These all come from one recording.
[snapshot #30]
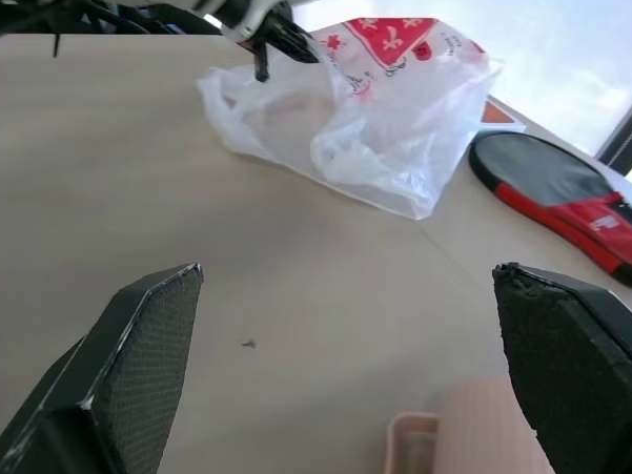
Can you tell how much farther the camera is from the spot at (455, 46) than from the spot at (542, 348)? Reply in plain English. Behind the spot at (542, 348), at a greater camera distance, sits the spot at (455, 46), by 0.408m.
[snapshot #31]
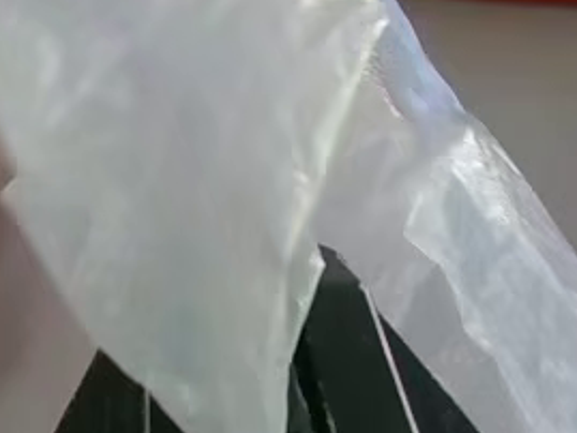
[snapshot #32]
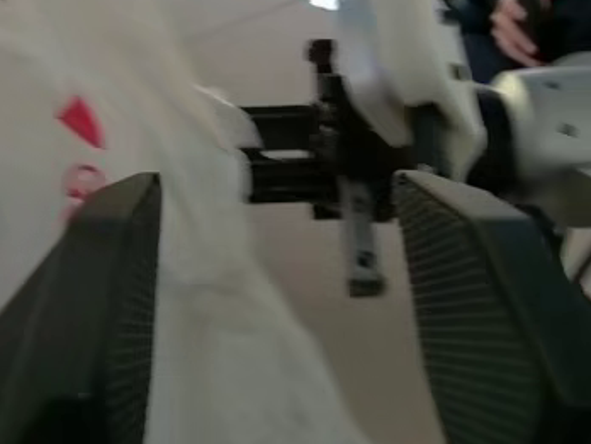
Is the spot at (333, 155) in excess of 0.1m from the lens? Yes.
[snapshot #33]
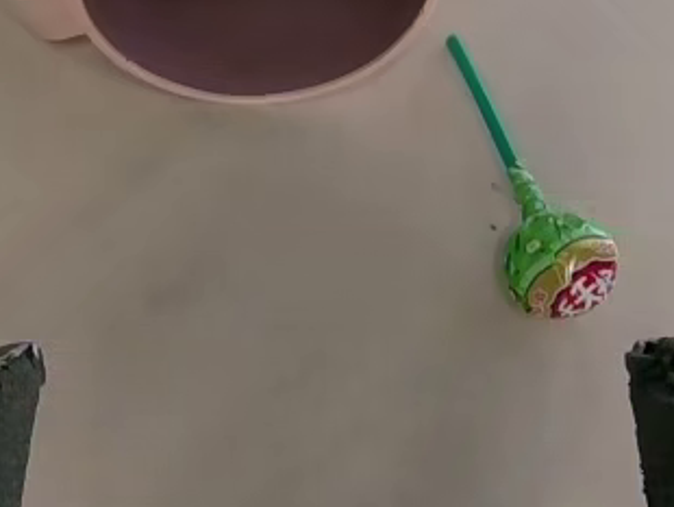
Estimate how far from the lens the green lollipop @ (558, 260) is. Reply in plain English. As far as I can tell, the green lollipop @ (558, 260) is 0.208m from the camera.
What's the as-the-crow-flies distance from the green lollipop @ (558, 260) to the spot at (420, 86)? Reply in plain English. The spot at (420, 86) lies at a distance from the green lollipop @ (558, 260) of about 0.062m.
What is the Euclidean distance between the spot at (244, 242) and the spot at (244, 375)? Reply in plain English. Between the spot at (244, 242) and the spot at (244, 375), the distance is 0.034m.
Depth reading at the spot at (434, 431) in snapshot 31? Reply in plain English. Looking through the camera, the spot at (434, 431) in snapshot 31 is about 0.066m away.
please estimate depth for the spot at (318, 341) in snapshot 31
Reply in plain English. Relative to the camera, the spot at (318, 341) in snapshot 31 sits at a depth of 0.069m.
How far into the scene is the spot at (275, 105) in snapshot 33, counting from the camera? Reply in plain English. The range from the camera to the spot at (275, 105) in snapshot 33 is 0.223m.
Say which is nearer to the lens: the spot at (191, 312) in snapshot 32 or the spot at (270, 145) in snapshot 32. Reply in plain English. Of the spot at (191, 312) in snapshot 32 and the spot at (270, 145) in snapshot 32, the lower depth value goes to the spot at (270, 145) in snapshot 32.
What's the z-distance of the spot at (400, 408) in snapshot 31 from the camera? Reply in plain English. The range from the camera to the spot at (400, 408) in snapshot 31 is 0.066m.
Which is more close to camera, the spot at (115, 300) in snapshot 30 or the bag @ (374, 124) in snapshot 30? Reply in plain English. Between the spot at (115, 300) in snapshot 30 and the bag @ (374, 124) in snapshot 30, the one closer to the camera is the spot at (115, 300) in snapshot 30.
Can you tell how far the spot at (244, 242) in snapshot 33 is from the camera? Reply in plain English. The camera's distance to the spot at (244, 242) in snapshot 33 comes out to 0.204m.
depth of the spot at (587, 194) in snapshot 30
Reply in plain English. The distance between the lens and the spot at (587, 194) in snapshot 30 is 0.501m.
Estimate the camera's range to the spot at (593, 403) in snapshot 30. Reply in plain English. The distance between the lens and the spot at (593, 403) in snapshot 30 is 0.065m.
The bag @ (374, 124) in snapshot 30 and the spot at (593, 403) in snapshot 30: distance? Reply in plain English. The actual distance between the bag @ (374, 124) in snapshot 30 and the spot at (593, 403) in snapshot 30 is close to 0.417m.
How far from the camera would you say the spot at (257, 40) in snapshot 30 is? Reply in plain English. The picture puts the spot at (257, 40) in snapshot 30 at a depth of 0.373m.
